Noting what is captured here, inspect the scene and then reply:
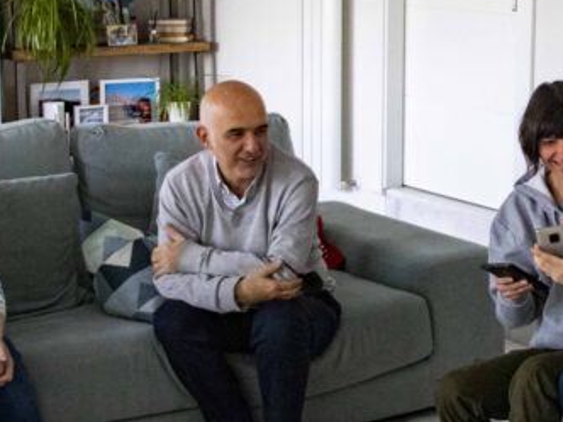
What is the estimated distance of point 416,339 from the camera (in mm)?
4300

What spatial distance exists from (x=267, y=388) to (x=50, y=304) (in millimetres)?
690

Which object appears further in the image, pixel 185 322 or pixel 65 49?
pixel 65 49

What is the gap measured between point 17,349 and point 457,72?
289 centimetres

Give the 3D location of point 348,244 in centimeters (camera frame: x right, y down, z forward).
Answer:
(20, 10, 462)

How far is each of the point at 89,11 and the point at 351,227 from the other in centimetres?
323

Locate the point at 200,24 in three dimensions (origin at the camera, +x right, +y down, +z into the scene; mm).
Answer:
(-420, -987, 8189)

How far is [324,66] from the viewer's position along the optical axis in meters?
7.00

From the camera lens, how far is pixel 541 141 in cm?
347

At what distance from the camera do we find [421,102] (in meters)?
6.54

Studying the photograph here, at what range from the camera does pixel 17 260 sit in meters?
4.17

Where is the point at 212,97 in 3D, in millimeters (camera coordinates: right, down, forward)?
(-173, -291, 3964)

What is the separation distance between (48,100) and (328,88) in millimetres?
1553

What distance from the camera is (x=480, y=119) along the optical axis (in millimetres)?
6105

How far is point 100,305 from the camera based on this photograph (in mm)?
4225

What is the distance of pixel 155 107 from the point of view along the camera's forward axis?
320 inches

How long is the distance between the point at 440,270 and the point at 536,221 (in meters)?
0.83

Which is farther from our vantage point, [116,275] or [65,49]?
[65,49]

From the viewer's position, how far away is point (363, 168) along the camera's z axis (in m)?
6.92

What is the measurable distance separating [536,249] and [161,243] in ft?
3.91
